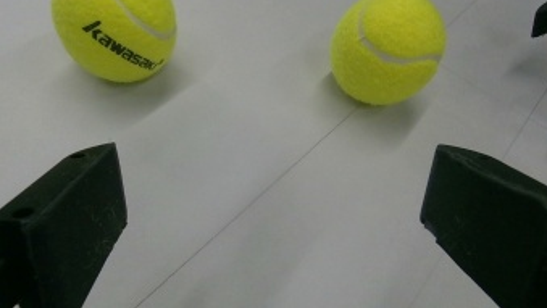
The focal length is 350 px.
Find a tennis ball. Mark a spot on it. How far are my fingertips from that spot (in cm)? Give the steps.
Where the fingertips would meet: pixel (267, 176), depth ~ 10.8 cm
Tennis ball: pixel (115, 31), depth ~ 17.5 cm
Ahead = object depth - fingertip depth = 17.5 - 10.8 = 6.7 cm
Right of the fingertips ~ -7.3 cm
Down from the fingertips ~ -7.6 cm
Total distance = sqrt(ahead**2 + right**2 + down**2) = sqrt(6.7**2 + (-7.3)**2 + (-7.6)**2) = 12.5 cm
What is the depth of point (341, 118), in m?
0.227
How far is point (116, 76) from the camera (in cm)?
19.6
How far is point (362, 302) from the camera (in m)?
0.166
